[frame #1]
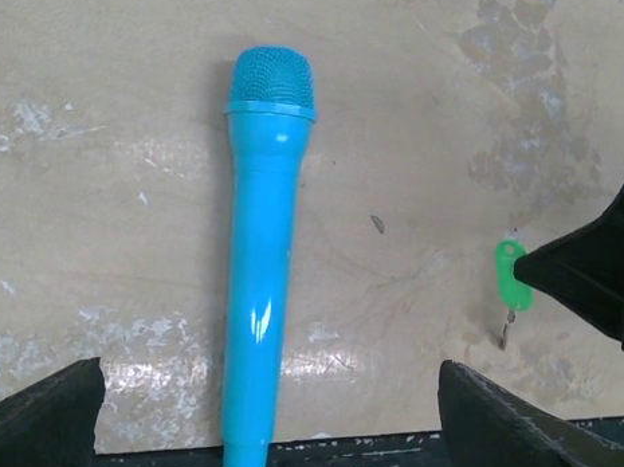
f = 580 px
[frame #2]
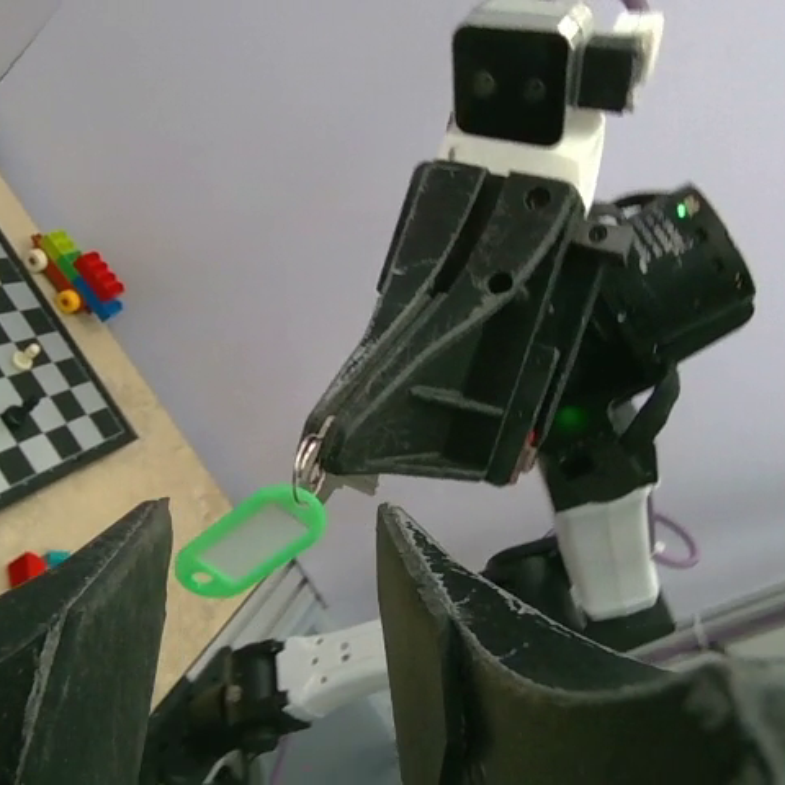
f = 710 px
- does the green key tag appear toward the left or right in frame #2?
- Left
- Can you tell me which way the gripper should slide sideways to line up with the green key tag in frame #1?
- Right
